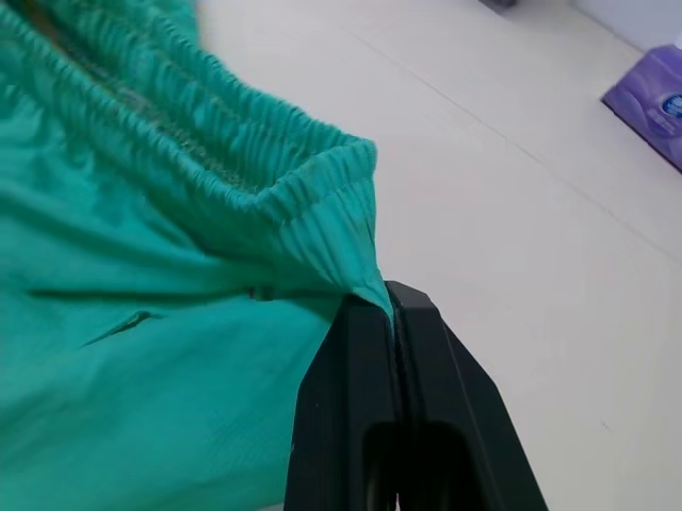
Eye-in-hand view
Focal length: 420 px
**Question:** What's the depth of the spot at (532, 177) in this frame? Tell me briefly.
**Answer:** Around 30.8 centimetres.

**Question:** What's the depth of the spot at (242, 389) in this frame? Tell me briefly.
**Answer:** Around 10.0 centimetres.

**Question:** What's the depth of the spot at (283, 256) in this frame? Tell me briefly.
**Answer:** Around 8.8 centimetres.

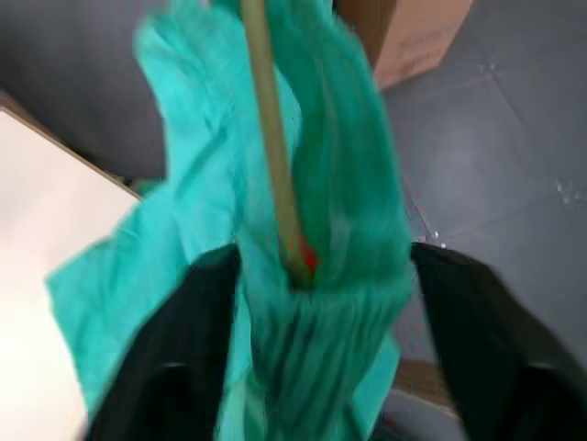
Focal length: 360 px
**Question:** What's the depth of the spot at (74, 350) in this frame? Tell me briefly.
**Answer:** Around 22.1 centimetres.

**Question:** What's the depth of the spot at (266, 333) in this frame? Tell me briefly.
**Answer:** Around 8.1 centimetres.

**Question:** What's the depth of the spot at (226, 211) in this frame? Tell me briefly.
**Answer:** Around 13.4 centimetres.

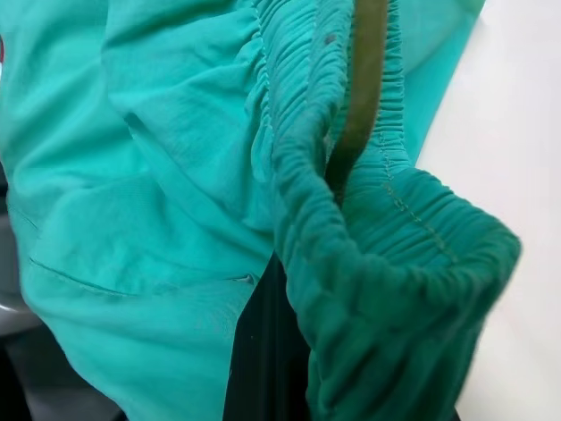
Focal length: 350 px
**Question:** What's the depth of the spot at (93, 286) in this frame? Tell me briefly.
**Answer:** Around 10.9 centimetres.

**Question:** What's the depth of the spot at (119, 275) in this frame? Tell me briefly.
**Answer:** Around 10.8 centimetres.

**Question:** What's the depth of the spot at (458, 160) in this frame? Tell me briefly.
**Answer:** Around 18.8 centimetres.

